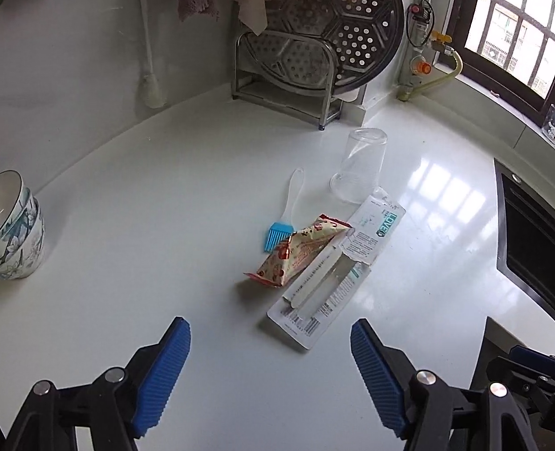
> How much further from the camera does the crumpled red-and-cream snack wrapper at pixel <298, 256> appear to be than the spot at pixel <310, 443> (mm)? A rough figure will do.
Around 92 mm.
> I want to know how far the white counter at pixel <191, 229> is from the camera. Give it in mm. A rough figure will do.
Around 307 mm.
> What distance separates the blue-bristled brush at pixel <285, 216> from the camera (mm)? A rough figure will do.
Around 332 mm.
> How far is the steamer rack at pixel <316, 29> from where the picture was taken (mm)? A rough figure will do.
Around 375 mm.
> Depth to the long flat toothbrush package at pixel <338, 274>, please. Give it in mm. A rough figure will do.
Around 262 mm.
> At what distance from the camera does the spot at pixel <358, 253> appear (mm)? A rough figure will do.
Around 276 mm.
> For this image, is the camera closer to the spot at pixel <230, 347> or not, when compared with the spot at pixel <44, 213>?
Yes.
> camera to the spot at pixel <123, 89> distance pls
Give it in mm. A rough figure will do.
Around 339 mm.
